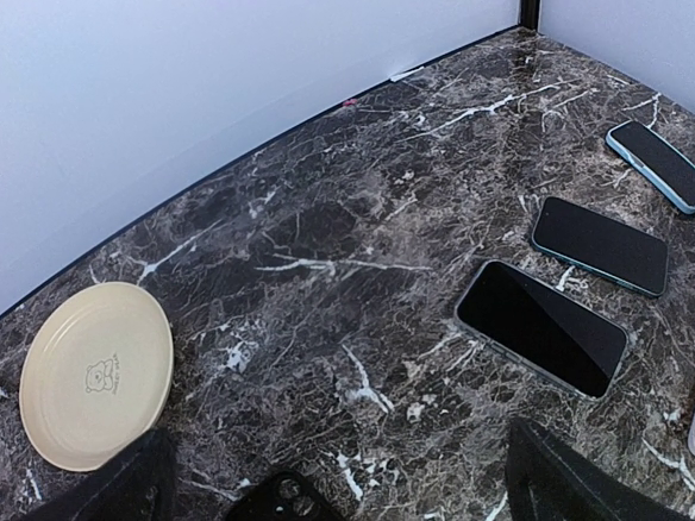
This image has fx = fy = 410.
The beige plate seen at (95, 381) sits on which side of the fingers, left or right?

left

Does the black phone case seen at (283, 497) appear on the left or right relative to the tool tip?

left

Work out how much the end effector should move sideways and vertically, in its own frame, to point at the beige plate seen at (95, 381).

left 9.4 inches and down 7.2 inches

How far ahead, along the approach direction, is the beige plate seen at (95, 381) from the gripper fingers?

7.5 inches

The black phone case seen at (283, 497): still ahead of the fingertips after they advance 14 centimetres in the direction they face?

no

